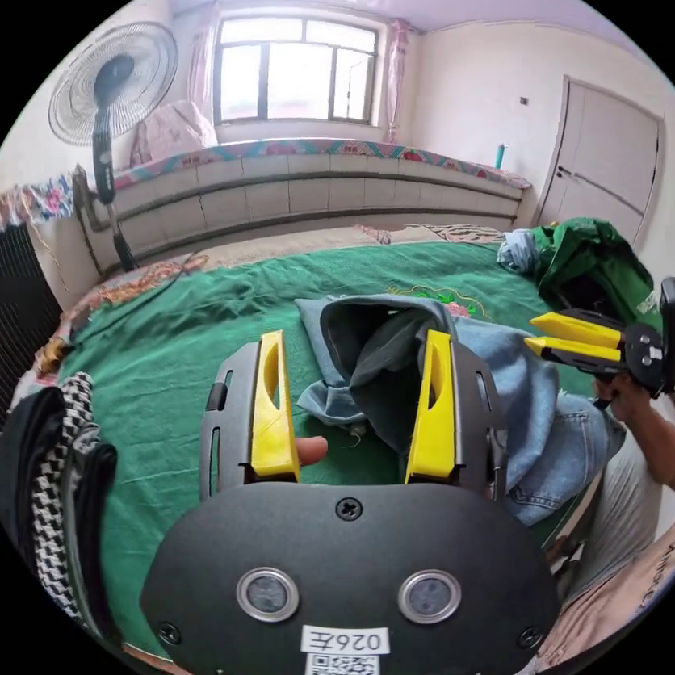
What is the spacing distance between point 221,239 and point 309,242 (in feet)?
3.050

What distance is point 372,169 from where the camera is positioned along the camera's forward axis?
151.1 centimetres

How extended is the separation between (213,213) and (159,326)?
117.9 cm

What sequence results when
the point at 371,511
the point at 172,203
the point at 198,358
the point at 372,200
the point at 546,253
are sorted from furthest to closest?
1. the point at 372,200
2. the point at 172,203
3. the point at 546,253
4. the point at 198,358
5. the point at 371,511

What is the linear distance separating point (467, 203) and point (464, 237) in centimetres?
151.4

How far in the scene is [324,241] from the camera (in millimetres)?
965

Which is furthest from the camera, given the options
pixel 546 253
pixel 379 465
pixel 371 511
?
pixel 546 253

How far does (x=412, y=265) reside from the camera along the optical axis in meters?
0.792

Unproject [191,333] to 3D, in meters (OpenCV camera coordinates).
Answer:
(-0.398, -0.009, 0.553)

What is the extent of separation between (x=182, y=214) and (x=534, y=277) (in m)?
2.094

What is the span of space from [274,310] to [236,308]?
0.375 feet

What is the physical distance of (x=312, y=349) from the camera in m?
0.505

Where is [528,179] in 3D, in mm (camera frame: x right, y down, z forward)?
(2689, -2298, 2041)

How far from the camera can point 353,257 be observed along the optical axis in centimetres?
79.5

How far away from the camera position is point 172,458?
31.7cm

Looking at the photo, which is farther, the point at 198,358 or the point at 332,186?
the point at 332,186

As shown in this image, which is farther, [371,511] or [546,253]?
[546,253]

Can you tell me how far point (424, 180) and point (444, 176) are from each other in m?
0.268

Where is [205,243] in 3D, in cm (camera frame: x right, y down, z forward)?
(-96.5, -67.0, 142.3)

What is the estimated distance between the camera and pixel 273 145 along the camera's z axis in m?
1.160

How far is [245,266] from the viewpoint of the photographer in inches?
29.56

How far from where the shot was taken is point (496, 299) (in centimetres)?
67.0

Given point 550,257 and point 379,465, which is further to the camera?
point 550,257
